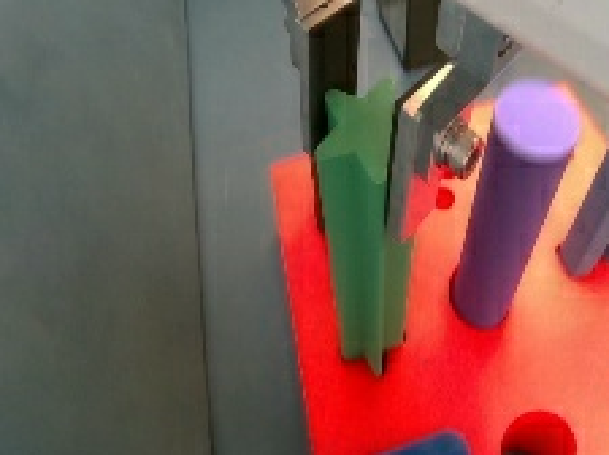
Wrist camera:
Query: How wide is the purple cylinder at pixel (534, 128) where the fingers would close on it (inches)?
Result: 1 in.
